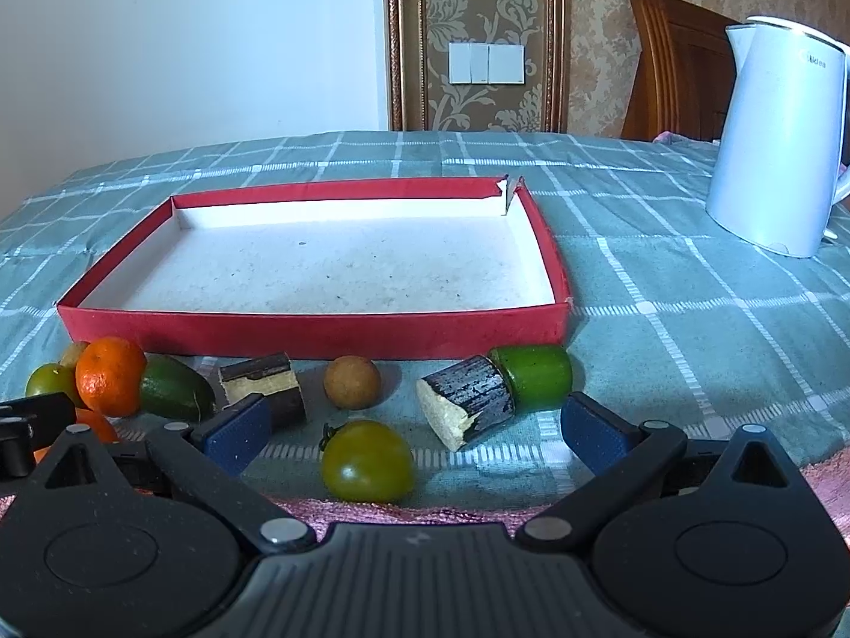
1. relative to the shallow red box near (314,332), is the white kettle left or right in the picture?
right
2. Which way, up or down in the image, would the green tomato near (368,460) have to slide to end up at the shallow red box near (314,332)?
up
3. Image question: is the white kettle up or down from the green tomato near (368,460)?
up
